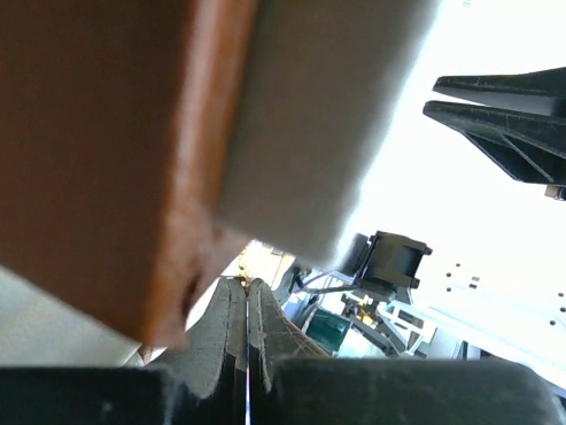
Query: How much more remote from the camera is the surface at (508, 183) than the surface at (216, 296) in cm? Number only.
Result: 70.7
Query: distance from camera to the surface at (513, 308) in cm? Number only.
Result: 52.4
Query: How far is the surface at (488, 53) from the surface at (558, 277) in cm? Number only.
Result: 43.3
Query: Need to know if the surface at (491, 299) is further from the camera than the surface at (16, 304).
Result: Yes.
